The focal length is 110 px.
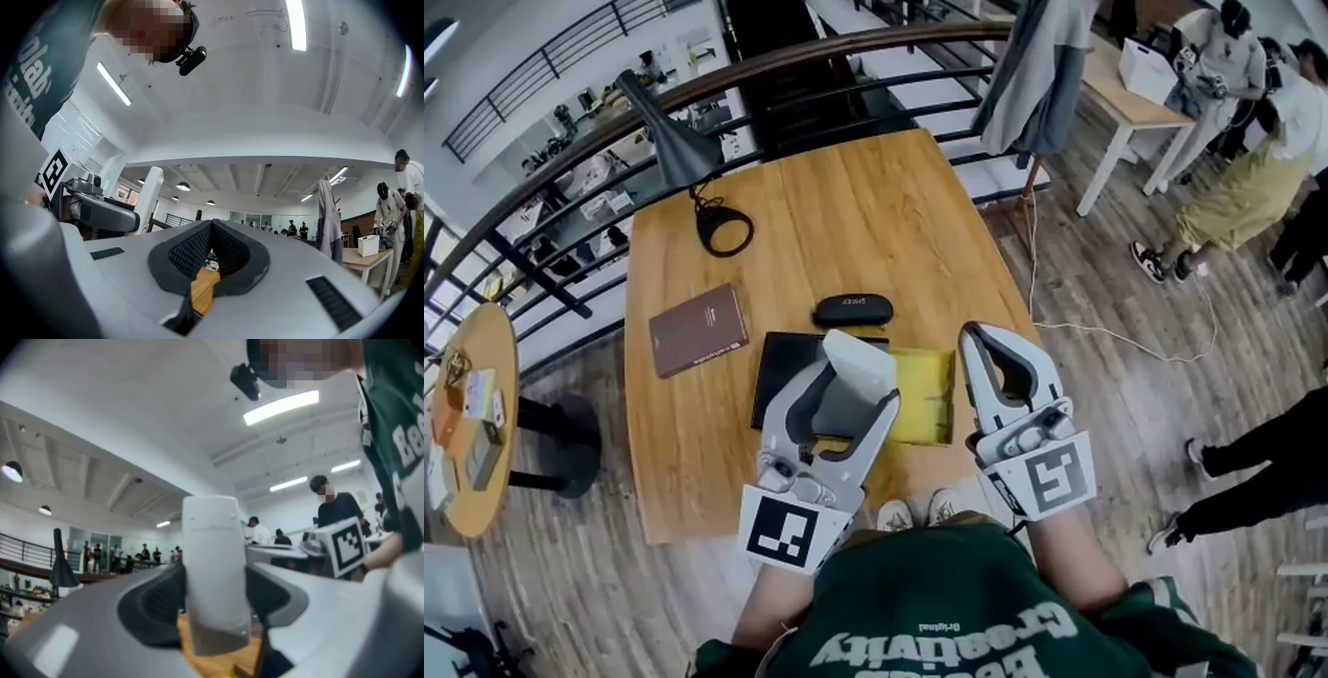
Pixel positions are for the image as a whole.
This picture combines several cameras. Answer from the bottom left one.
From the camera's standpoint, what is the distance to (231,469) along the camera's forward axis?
10.740 ft

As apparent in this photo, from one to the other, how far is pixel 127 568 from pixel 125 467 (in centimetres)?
338.0

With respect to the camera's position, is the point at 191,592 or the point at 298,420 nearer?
the point at 191,592

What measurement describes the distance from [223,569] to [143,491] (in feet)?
14.50

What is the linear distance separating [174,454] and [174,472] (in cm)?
35.3

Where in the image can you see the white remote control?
(215, 568)

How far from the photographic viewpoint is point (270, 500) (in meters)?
4.32

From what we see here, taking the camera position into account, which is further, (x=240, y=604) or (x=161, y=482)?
(x=161, y=482)

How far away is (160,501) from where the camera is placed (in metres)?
4.20

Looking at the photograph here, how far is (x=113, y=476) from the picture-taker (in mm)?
2844

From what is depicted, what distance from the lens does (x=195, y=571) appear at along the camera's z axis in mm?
91

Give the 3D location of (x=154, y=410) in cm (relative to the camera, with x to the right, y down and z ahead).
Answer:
(-97.7, -166.6, 145.6)

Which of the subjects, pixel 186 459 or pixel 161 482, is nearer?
pixel 161 482

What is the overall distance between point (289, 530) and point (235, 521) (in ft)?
15.21

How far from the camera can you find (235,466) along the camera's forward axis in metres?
3.16

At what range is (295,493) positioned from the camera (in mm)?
3866

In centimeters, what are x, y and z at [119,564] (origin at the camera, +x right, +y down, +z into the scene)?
(-352.0, 212.4, 337.1)

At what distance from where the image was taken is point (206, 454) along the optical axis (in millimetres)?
2682
